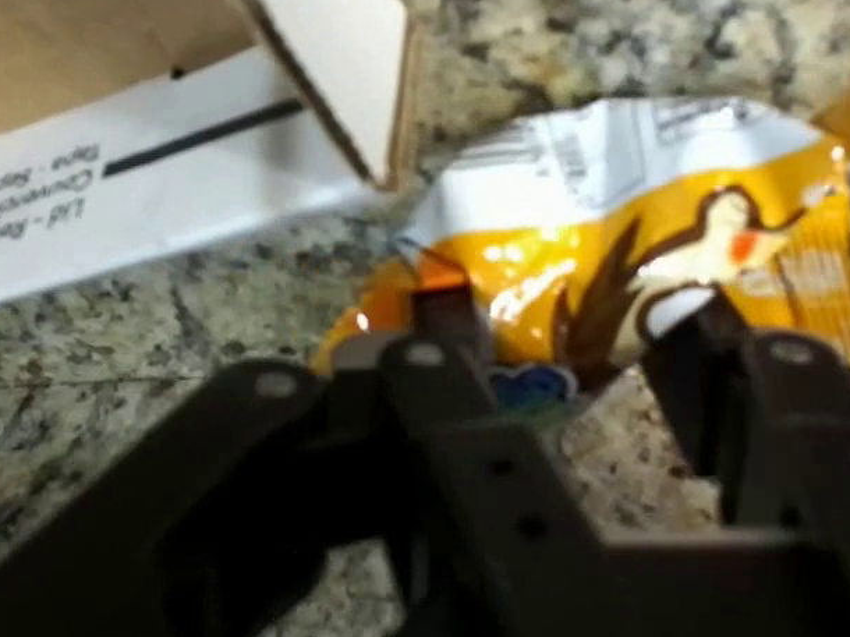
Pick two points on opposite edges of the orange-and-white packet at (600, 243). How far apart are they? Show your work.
Real size ≈ 4.2 cm
Opposite edges: (597, 102), (603, 381)
Size in pixels = √((603 − 597)² + (381 − 102)²) = 279 px
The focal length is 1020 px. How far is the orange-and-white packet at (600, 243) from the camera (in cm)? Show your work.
Distance = focal length × real size / size in pixels = 1020 × 4.2 / 279 = 15.4 cm
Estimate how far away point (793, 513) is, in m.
0.099
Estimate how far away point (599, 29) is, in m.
0.151
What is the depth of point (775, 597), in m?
0.089
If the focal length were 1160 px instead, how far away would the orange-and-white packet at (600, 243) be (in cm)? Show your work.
Distance = focal length × real size / size in pixels = 1160 × 4.2 / 279 = 17.5 cm
